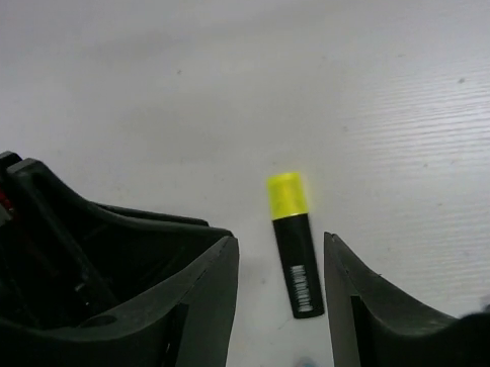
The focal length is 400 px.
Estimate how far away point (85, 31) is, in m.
0.378
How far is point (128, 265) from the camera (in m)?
0.184
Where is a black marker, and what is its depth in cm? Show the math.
Position in the image: (289, 208)
Edges: (283, 174), (307, 317)
Size in the image = sqrt((307 - 283)^2 + (317 - 174)^2) = 145 px
True size: about 10.5 cm
Depth = focal length * true size / size in the image = 400 * 10.5 / 145 = 29.0 cm
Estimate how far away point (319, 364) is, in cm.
28.4
